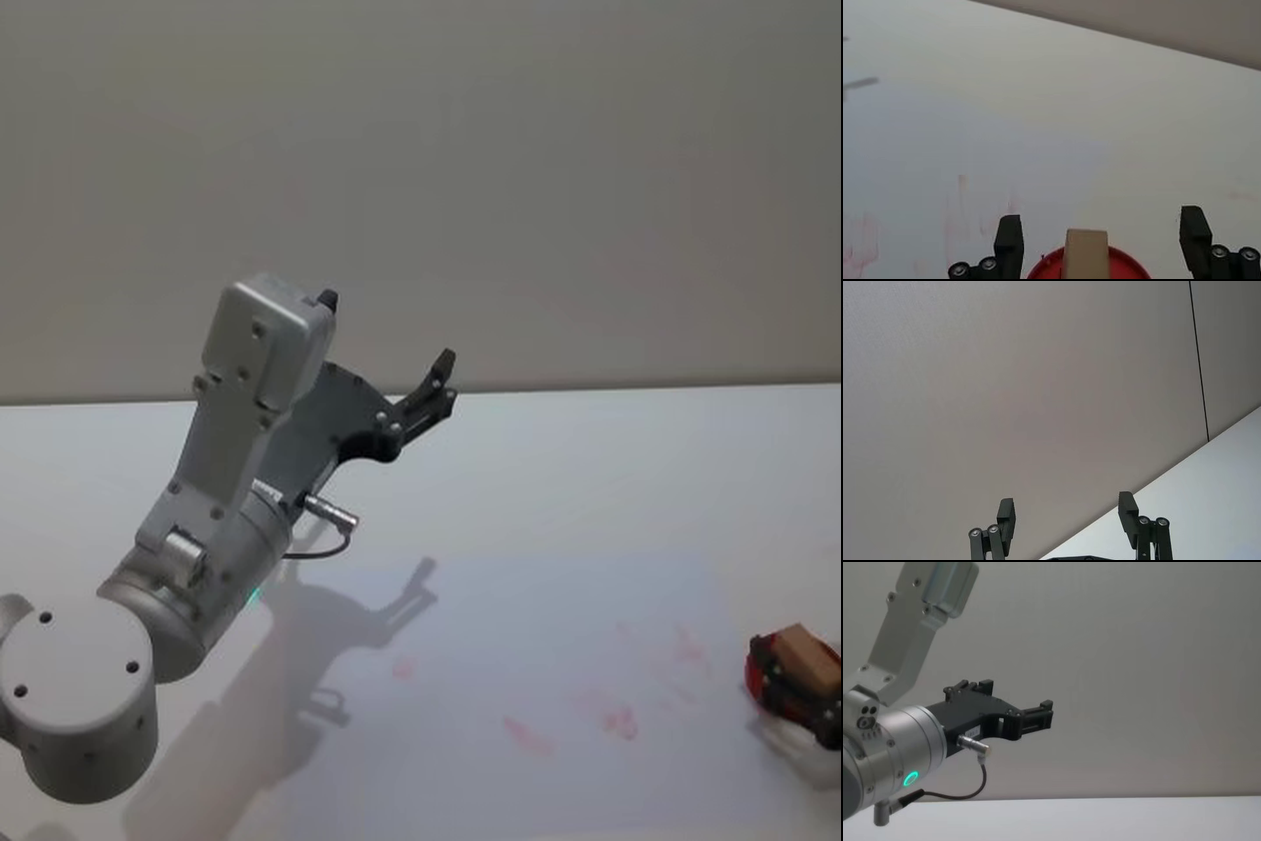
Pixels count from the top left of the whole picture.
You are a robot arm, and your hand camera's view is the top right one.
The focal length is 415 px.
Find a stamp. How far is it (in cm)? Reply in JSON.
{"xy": [1086, 269], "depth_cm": 16.6}
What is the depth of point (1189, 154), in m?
0.30
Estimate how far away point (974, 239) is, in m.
0.23
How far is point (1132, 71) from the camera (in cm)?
38.3
